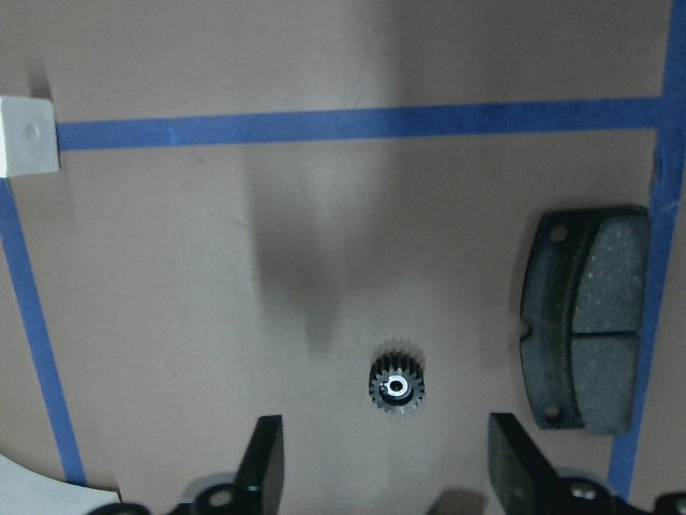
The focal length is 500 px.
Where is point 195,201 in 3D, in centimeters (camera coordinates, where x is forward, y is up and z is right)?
(18.3, 2.1, -5.5)

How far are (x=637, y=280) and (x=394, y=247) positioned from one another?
84 millimetres

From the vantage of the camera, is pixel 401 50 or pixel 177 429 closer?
pixel 401 50

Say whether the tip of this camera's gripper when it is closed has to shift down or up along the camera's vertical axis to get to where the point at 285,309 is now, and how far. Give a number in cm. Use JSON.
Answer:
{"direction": "up", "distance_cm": 3.8}

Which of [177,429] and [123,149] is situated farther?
[177,429]

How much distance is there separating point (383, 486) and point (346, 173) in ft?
0.453

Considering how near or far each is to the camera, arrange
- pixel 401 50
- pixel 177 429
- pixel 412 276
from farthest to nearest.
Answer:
pixel 177 429 > pixel 412 276 > pixel 401 50

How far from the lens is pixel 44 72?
0.172 meters

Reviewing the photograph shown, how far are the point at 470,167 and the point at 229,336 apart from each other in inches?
4.44

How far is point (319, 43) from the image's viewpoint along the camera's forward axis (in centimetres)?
16.3

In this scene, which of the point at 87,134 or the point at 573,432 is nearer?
the point at 87,134

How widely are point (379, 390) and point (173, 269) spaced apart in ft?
0.305

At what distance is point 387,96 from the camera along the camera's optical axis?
16.7cm

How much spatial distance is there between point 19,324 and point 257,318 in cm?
10.0

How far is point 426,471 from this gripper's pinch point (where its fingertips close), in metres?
0.068

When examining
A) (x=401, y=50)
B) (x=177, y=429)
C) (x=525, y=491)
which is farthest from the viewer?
(x=177, y=429)

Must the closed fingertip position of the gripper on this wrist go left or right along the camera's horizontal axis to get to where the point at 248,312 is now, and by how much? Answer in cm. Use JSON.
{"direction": "left", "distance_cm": 5.1}

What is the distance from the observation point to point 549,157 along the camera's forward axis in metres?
0.170

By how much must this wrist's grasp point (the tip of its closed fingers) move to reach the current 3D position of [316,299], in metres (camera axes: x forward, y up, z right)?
(0.032, 0.042, -0.024)

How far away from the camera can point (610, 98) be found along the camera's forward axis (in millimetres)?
163

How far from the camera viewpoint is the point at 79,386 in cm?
21.3

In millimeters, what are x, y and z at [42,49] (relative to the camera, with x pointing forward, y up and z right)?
(170, 72, -104)

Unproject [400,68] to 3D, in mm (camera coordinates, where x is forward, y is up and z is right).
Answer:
(164, 63, 18)

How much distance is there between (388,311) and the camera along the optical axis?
0.192 metres

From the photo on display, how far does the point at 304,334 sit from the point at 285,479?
0.237 ft

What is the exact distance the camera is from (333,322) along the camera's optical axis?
0.640ft

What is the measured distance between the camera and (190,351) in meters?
0.203
